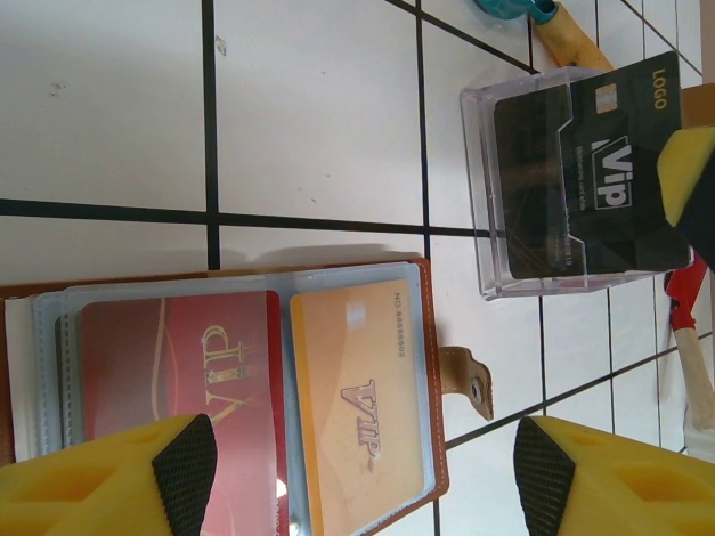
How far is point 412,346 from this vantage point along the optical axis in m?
0.178

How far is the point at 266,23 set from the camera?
0.155 m

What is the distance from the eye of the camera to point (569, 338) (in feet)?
0.950

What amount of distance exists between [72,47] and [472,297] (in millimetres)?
185

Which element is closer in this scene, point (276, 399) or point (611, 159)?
point (276, 399)

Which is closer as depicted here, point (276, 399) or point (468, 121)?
point (276, 399)

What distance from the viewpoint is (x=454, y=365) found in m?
0.197

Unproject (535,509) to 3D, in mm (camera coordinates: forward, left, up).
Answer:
(83, -33, -45)

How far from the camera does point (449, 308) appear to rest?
213 millimetres

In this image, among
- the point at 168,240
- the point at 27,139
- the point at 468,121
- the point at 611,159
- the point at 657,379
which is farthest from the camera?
the point at 657,379

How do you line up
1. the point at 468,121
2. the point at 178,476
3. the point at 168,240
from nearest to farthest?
the point at 178,476 < the point at 168,240 < the point at 468,121

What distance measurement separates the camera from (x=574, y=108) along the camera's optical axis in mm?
204

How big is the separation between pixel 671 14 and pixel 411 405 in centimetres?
50.8

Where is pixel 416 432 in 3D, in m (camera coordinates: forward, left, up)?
(0.179, -0.024, -0.066)

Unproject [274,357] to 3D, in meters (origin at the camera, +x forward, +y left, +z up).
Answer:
(0.138, 0.026, -0.027)

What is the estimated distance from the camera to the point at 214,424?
0.126m

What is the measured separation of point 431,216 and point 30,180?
0.492 feet

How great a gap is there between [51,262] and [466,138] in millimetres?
185

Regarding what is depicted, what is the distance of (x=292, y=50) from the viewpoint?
0.162 m

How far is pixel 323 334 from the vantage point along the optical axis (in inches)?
5.91

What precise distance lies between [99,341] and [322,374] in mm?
67

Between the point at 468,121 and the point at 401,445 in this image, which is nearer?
the point at 401,445

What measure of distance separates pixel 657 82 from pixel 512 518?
224 mm
